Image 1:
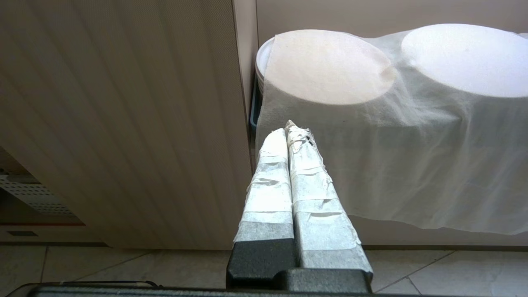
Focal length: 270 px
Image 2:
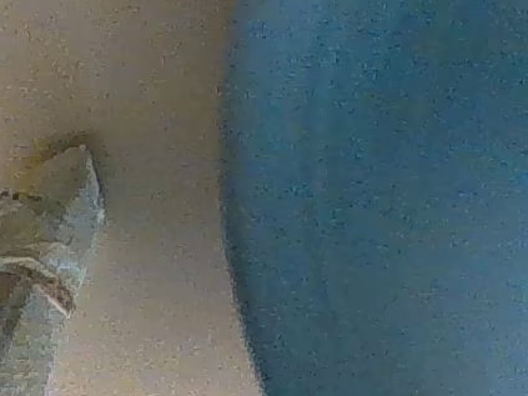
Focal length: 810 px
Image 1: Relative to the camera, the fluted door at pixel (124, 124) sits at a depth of 0.39 meters.
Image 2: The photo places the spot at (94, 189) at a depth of 0.12 meters.
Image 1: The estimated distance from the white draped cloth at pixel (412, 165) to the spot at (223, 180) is 0.33 meters.
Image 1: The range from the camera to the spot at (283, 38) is 0.51 meters.
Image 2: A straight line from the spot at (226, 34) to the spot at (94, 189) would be 0.03 meters long.
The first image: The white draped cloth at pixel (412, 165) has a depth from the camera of 0.45 meters.
